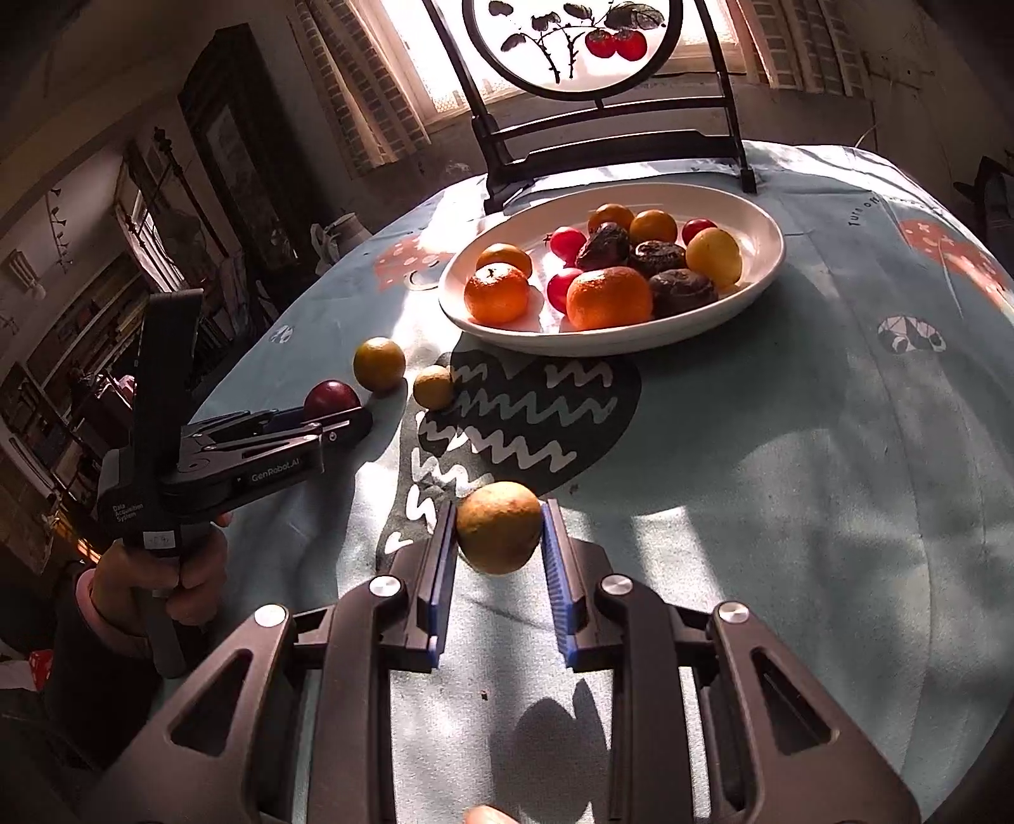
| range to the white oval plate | 24 centimeters. |
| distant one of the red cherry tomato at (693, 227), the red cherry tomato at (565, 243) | The red cherry tomato at (565, 243). |
